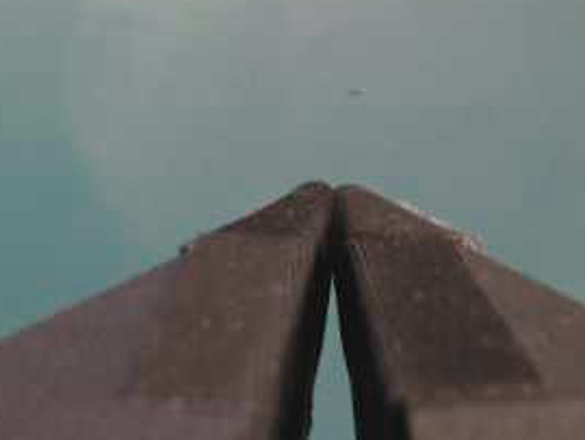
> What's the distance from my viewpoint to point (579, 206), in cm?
approx. 30.8 centimeters
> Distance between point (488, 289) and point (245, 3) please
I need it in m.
approx. 0.231 meters
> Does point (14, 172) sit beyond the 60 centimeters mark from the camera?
no
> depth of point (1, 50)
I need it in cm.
approx. 32.0 centimeters
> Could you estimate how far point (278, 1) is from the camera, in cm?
approx. 33.1 centimeters
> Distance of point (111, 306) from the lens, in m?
approx. 0.102 meters
